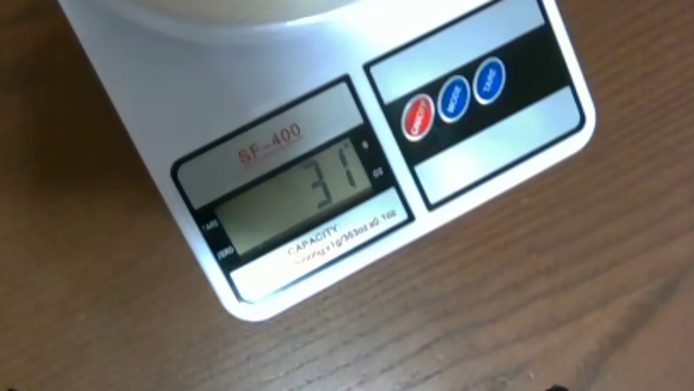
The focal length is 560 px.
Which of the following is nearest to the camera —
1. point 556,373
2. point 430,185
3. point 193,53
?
point 193,53

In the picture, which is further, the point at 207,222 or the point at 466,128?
the point at 466,128

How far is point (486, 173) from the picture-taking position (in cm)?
20.7

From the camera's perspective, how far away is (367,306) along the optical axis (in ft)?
0.69

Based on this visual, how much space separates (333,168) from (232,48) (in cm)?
5.2

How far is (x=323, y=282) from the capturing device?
19.4 cm

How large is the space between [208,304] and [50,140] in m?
0.08

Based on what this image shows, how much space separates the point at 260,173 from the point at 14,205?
0.09m

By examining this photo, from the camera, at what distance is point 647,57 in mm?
238

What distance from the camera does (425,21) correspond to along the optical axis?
0.652 ft

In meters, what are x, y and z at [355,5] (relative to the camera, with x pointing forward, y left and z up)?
(0.194, -0.002, 0.064)

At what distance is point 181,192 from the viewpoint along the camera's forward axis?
18.1 centimetres

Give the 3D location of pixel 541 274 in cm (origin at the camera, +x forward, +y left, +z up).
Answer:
(22.4, -7.6, -3.1)

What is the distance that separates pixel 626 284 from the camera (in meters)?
0.23

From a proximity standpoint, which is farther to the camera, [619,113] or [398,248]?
[619,113]

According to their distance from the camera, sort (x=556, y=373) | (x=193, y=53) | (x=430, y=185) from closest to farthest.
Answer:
(x=193, y=53) < (x=430, y=185) < (x=556, y=373)

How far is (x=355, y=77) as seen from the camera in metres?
0.19

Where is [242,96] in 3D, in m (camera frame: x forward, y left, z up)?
(0.185, 0.035, 0.033)

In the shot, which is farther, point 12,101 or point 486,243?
point 486,243

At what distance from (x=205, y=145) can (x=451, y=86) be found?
0.288ft

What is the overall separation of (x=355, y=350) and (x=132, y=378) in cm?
8.4

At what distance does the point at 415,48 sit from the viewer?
0.20 meters
